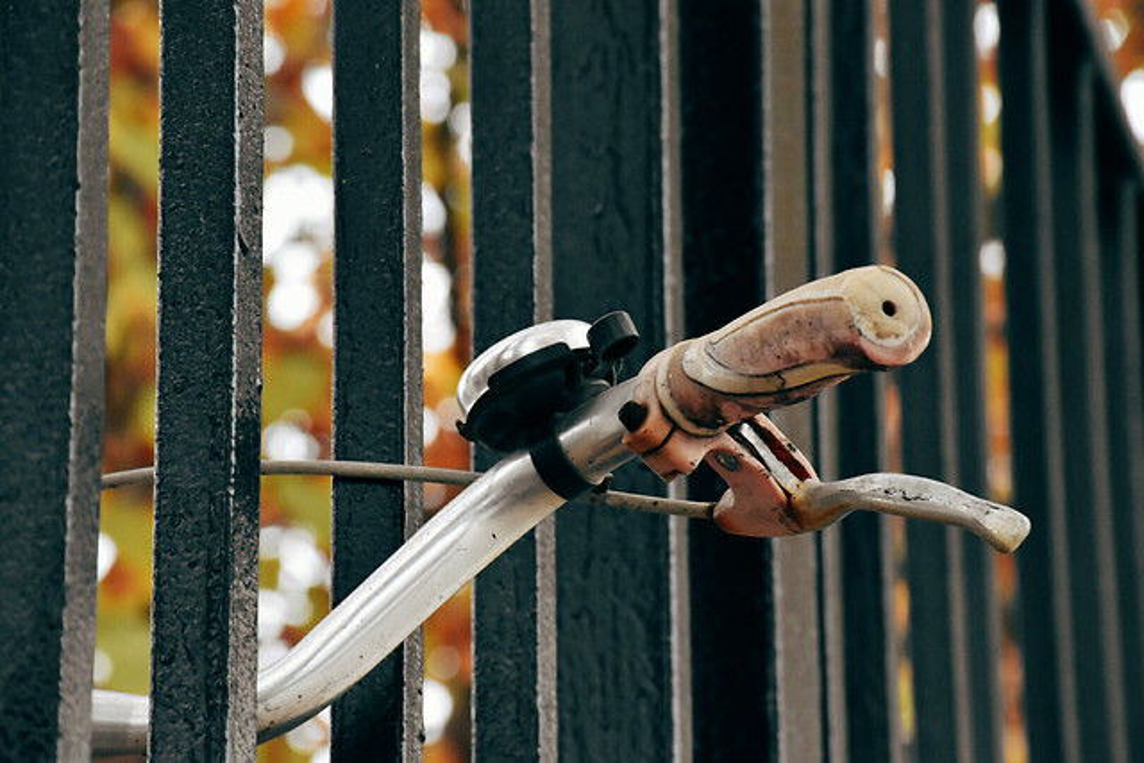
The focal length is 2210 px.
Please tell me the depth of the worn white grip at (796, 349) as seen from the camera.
about 67.3 cm

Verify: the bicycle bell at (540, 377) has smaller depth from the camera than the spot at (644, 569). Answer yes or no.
yes

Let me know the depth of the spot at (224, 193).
about 75.0 cm

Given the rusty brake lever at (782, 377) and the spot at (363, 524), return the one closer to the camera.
the rusty brake lever at (782, 377)

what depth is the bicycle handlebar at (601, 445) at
about 75.5 cm

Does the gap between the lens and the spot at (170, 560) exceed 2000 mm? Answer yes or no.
no

